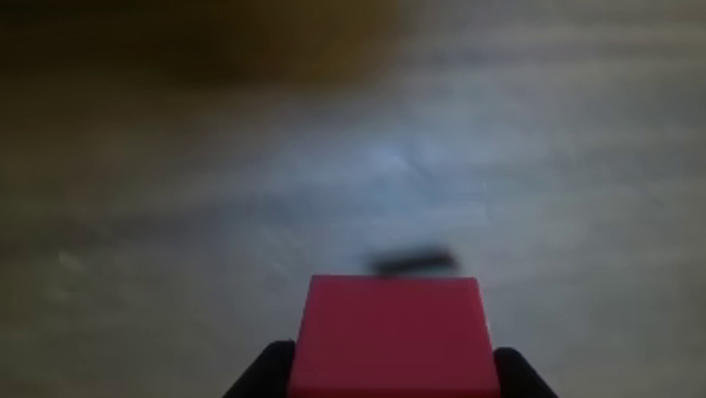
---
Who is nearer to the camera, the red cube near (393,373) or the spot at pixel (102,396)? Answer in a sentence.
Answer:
The red cube near (393,373) is closest.
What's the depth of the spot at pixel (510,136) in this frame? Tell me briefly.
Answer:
Depth: 195 millimeters.
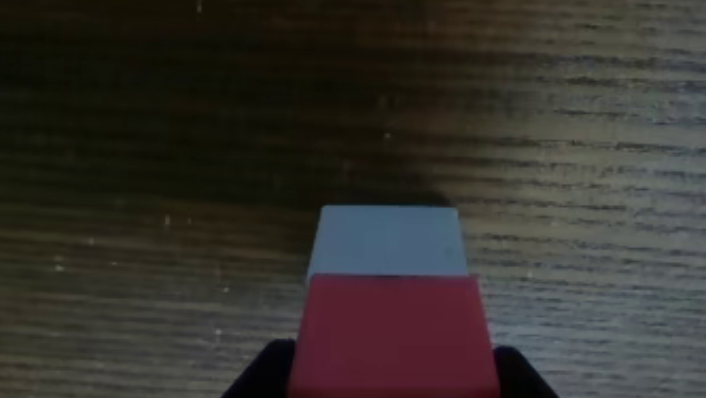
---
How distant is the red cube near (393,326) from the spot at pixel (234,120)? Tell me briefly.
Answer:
~52 millimeters
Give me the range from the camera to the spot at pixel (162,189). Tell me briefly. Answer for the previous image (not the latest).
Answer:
Estimated at 195 millimeters.
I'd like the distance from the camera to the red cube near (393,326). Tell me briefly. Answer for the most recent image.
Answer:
95 millimeters, roughly.
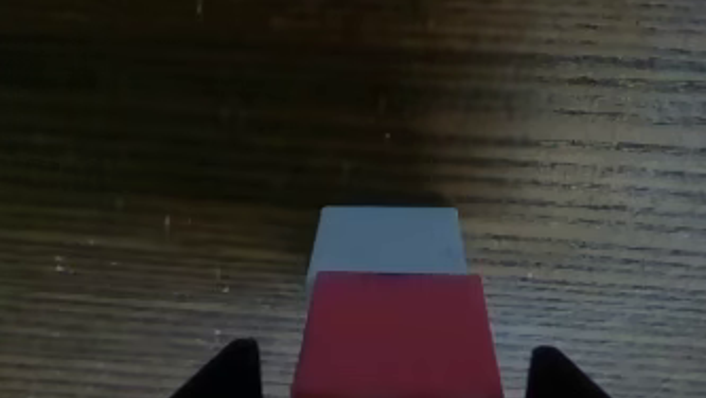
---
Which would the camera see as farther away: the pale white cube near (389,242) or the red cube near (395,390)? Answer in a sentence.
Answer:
The pale white cube is further.
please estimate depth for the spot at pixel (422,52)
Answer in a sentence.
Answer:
I'd say 119 millimeters.
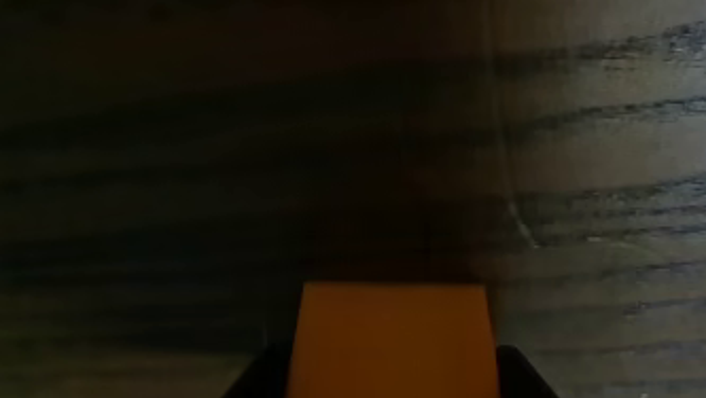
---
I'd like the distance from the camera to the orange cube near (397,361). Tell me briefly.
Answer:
Estimated at 85 millimeters.
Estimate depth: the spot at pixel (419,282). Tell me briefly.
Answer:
97 millimeters.
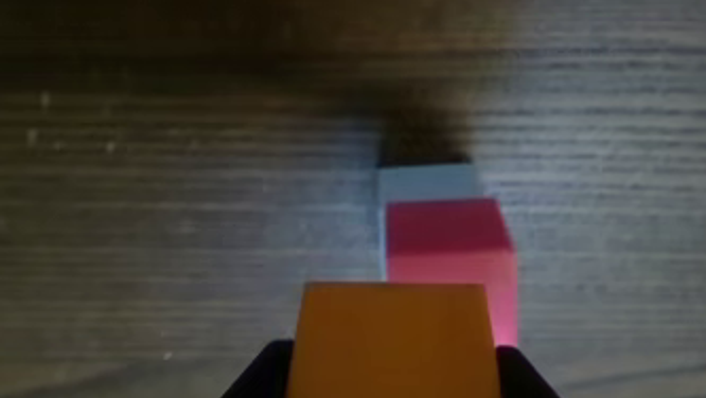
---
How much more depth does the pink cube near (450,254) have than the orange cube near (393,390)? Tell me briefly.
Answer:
About 50 millimeters.
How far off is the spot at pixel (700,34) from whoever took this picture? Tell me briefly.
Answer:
Somewhere near 166 millimeters.
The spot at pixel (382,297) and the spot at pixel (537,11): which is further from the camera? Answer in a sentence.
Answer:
It would be the spot at pixel (537,11).
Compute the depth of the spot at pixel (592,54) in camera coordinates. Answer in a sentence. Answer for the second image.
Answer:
Its depth is about 118 millimeters.
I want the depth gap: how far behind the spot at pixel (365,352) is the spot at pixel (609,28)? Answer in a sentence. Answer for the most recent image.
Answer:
It's 80 millimeters farther away.
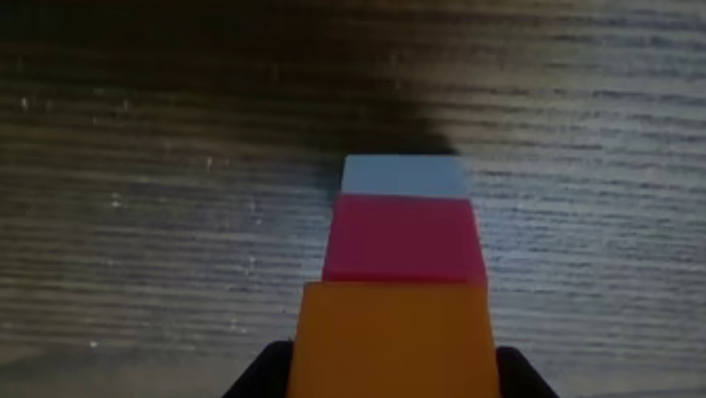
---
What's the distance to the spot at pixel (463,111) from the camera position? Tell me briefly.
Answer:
Roughly 149 millimeters.
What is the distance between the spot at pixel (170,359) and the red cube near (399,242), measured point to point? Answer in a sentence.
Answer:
It comes to 90 millimeters.
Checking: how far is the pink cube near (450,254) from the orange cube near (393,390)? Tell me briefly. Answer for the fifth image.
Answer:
Straight line: 53 millimeters.
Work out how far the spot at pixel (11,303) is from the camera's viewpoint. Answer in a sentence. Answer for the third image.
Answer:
The spot at pixel (11,303) sits about 146 millimeters away.
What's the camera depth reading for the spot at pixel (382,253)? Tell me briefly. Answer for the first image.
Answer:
Approximately 205 millimeters.
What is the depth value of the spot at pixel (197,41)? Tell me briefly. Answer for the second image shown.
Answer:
121 millimeters from the camera.
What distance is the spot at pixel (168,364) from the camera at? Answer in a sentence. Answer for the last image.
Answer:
The spot at pixel (168,364) sits about 182 millimeters away.
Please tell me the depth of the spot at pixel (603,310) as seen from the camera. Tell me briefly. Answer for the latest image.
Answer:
Approximately 170 millimeters.
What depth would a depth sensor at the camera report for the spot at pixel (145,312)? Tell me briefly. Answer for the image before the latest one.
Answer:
Estimated at 201 millimeters.
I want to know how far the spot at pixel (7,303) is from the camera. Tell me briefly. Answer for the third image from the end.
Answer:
Somewhere near 104 millimeters.
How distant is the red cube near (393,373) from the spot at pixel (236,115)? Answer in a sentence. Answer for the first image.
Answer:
The distance is about 118 millimeters.
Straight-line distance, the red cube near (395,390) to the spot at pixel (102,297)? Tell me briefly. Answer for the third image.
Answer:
approx 81 millimeters
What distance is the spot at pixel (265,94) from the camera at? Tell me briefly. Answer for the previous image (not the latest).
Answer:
Maybe 176 millimeters.
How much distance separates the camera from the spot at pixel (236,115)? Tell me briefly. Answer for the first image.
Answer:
Close to 189 millimeters.
